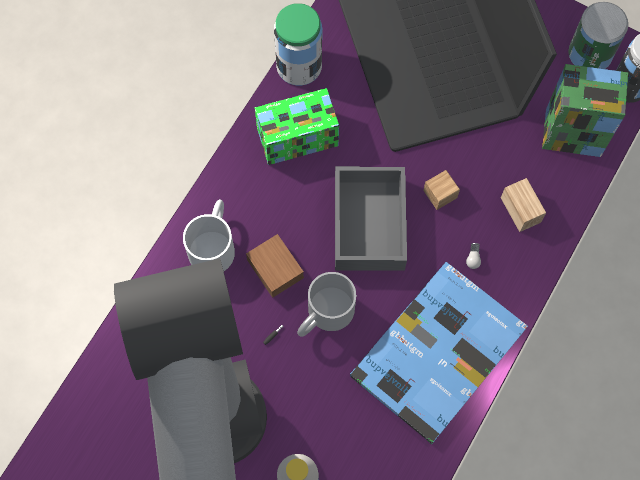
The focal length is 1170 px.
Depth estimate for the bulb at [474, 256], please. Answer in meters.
Around 1.82 m.
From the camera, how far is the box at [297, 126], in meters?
Around 1.82 m.
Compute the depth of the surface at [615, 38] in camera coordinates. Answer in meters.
Around 1.84 m.
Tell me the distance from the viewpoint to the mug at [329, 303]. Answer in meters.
Around 1.81 m.
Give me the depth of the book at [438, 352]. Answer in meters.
Around 1.77 m.
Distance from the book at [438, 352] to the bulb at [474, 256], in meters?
Around 0.16 m.
